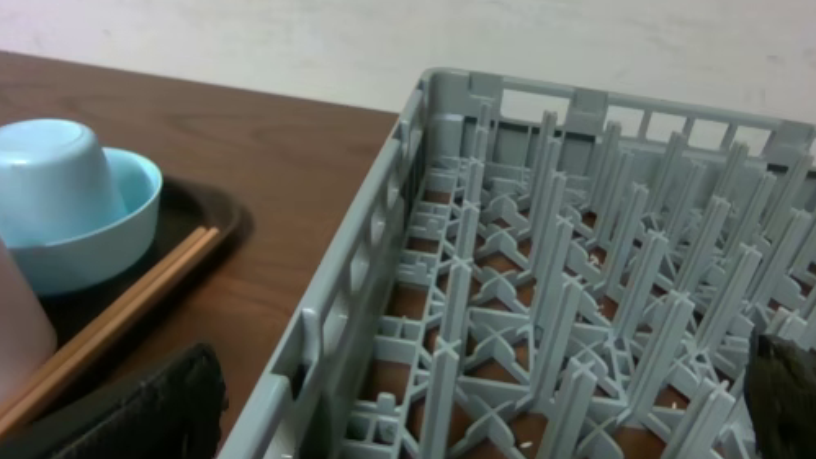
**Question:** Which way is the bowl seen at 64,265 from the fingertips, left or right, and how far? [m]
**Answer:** Left: 0.231 metres.

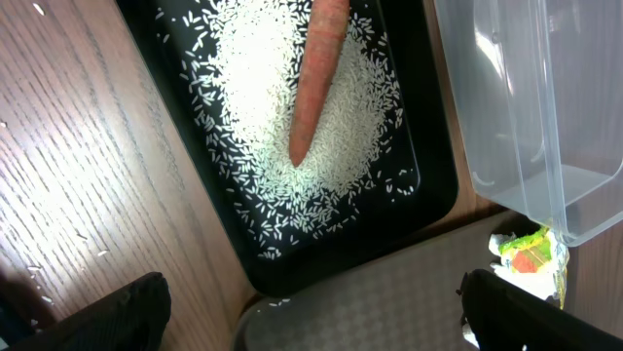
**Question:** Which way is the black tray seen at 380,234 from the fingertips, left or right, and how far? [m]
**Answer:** Right: 0.060 metres.

